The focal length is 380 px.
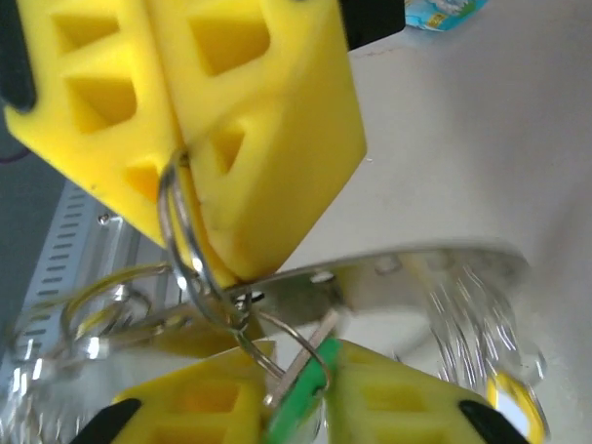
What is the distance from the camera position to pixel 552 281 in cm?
26.6

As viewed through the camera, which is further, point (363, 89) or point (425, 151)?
point (363, 89)

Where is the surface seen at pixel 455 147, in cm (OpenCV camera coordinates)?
(14.4, -6.7, 34.4)

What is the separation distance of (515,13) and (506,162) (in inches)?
9.59

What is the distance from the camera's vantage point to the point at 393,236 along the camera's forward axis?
0.987 ft

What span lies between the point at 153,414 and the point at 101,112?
0.158ft

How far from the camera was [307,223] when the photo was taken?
0.208 ft

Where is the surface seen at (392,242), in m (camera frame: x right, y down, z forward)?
(0.075, 0.016, 0.299)

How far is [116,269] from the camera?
31.2 cm

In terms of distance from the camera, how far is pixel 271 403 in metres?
0.069

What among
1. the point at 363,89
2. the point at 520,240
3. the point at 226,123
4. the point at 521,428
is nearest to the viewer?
the point at 226,123

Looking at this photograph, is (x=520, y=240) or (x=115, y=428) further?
(x=520, y=240)

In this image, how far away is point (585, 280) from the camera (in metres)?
0.264

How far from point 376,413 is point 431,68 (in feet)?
1.381

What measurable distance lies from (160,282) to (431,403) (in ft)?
0.894

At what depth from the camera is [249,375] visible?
7.3 cm

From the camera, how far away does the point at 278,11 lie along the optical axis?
1.95 inches

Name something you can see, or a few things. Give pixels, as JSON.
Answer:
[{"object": "green key", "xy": [295, 416]}, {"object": "keyring", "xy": [176, 231]}]
